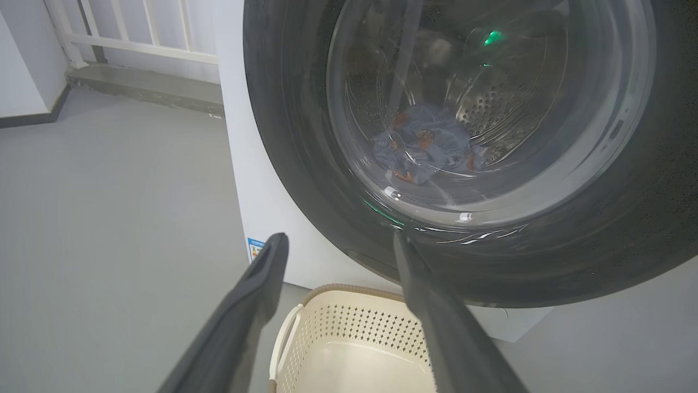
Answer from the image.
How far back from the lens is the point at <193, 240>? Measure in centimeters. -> I'd say 59.4 cm.
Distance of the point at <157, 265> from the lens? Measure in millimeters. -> Roughly 528 mm from the viewpoint.
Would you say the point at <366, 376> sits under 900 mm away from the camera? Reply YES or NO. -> YES
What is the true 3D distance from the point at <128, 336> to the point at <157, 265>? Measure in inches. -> I'd say 5.7 in.
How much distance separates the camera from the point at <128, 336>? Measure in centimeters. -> Around 41.6 cm.
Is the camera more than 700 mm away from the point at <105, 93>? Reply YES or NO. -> YES
